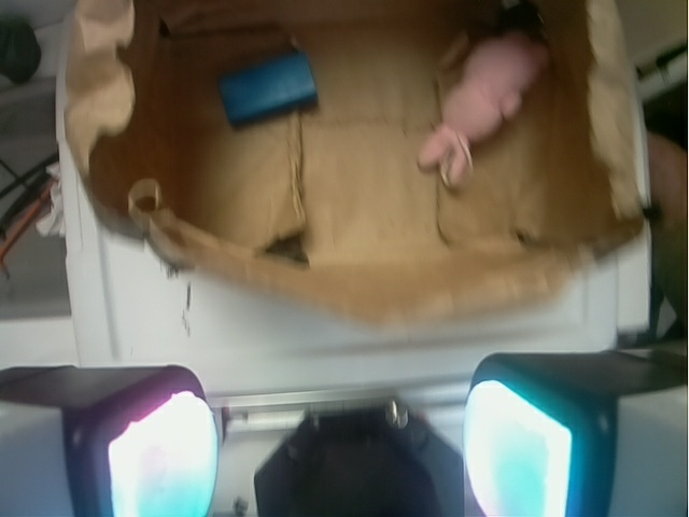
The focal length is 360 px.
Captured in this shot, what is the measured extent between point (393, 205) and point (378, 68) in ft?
0.328

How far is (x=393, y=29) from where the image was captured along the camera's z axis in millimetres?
246

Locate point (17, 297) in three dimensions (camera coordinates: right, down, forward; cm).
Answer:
(-24.9, 2.8, 26.5)

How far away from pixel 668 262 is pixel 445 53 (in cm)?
24.6

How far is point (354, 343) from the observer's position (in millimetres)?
261

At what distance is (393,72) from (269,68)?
8.9 centimetres

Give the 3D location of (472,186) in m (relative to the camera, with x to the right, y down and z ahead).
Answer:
(0.101, -0.054, 0.247)

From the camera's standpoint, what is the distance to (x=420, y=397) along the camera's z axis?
0.259 metres

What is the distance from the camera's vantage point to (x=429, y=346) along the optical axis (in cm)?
26.1

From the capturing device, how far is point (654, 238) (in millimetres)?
265

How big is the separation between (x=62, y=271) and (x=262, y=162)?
0.589ft

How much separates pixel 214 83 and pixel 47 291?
0.675ft

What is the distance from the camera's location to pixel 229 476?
0.258m

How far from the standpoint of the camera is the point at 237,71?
0.244 meters

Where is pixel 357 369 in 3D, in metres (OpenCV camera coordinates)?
(0.022, 0.078, 0.260)

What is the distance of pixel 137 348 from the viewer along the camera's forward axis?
262 millimetres

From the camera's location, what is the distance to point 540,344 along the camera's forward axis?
261 mm

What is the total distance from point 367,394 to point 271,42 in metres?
0.264
